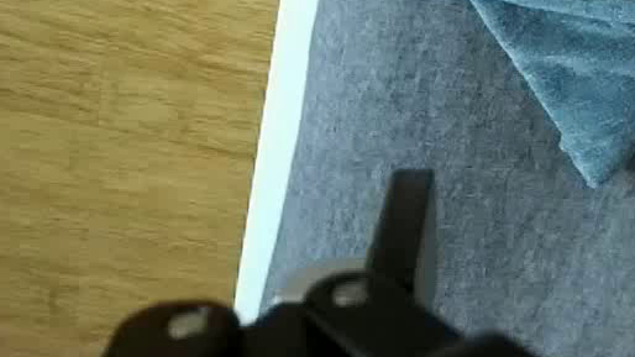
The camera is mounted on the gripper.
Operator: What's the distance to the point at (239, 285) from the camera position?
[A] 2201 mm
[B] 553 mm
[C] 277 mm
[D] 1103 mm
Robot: D
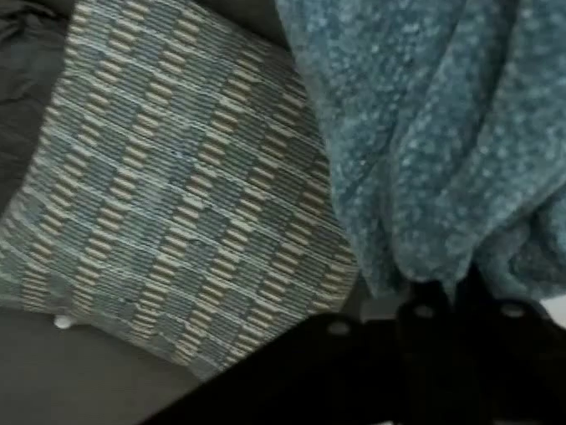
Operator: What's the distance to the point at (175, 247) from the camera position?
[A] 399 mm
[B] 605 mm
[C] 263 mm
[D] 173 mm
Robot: B
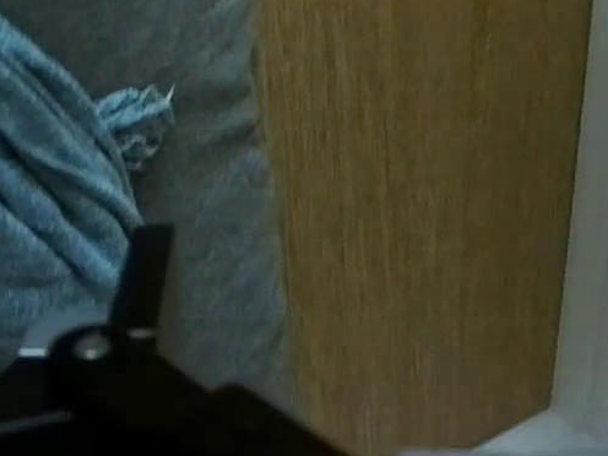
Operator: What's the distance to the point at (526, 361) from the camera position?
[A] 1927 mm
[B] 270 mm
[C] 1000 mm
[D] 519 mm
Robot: A
